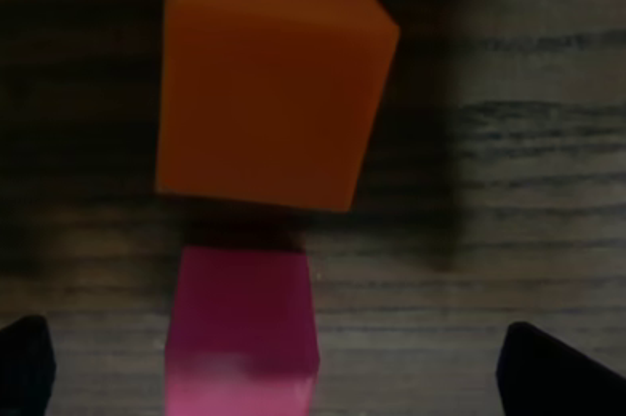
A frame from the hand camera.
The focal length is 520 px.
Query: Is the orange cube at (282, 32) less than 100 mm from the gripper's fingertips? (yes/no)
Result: yes
